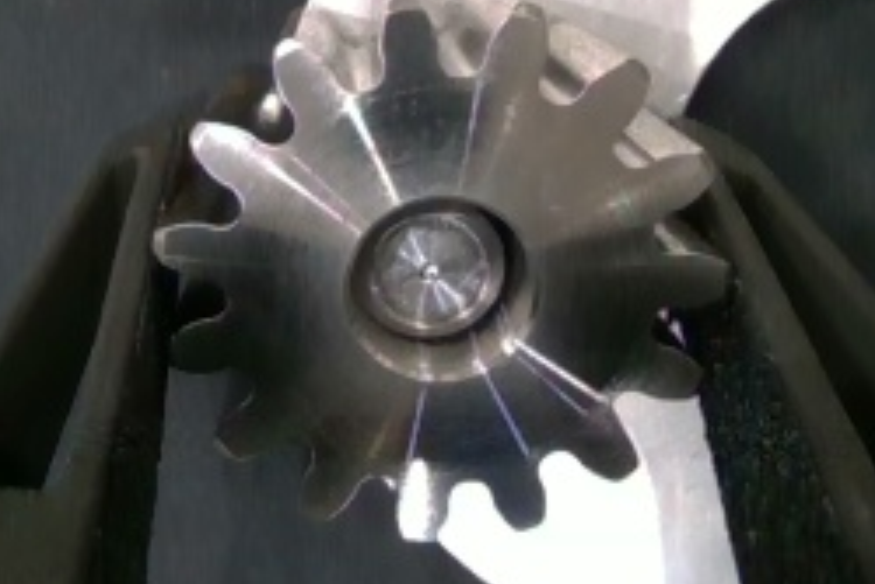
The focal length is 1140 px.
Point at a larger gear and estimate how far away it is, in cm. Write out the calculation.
Location: (432, 309)
Opposite edges: (360, 487), (536, 8)
Size in the image = √((536 − 360)² + (487 − 8)²) = 510 px
Real size ≈ 4.5 cm
Depth = focal length × real size / size in the image = 1140 × 4.5 / 510 = 10.1 cm
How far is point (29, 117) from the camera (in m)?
0.132
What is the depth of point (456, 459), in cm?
10.1
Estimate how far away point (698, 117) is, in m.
0.129
